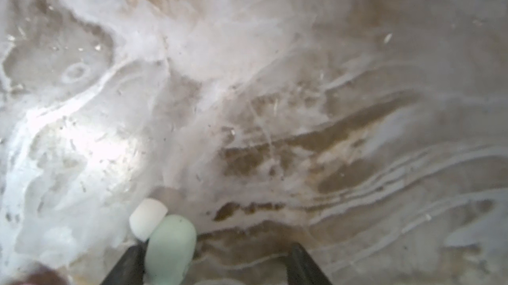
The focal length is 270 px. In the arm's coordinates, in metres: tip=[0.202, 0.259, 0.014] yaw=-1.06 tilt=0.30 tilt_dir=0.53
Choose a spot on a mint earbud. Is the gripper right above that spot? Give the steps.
Mint earbud: pixel (170, 252)
Spot straight below the gripper: (218, 255)
Error right in the picture ≈ -0.016 m
Error up in the picture ≈ 0.007 m
Picture right, in the arm's axes = (cos(yaw), sin(yaw)) = (cos(-1.06), sin(-1.06)) = (0.489, -0.872)
Picture up, in the arm's axes = (-sin(yaw), cos(yaw)) = (0.872, 0.489)
Move = error right × picture right + error up × picture up = -0.016 × (0.489, -0.872) + 0.007 × (0.872, 0.489) = (-0.002, 0.017) m
Goal = tip + move = (0.202, 0.259) + (-0.002, 0.017) = (0.200, 0.276) m
Distance to move = √((-0.002)² + 0.017²) = 0.017 m
Lined up (within 0.02 m)? 0.017 < 0.02, so yes
